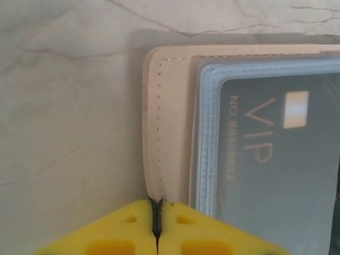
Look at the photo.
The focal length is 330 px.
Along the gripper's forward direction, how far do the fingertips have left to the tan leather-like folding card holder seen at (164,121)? 1.1cm
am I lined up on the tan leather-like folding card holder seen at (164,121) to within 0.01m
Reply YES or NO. NO
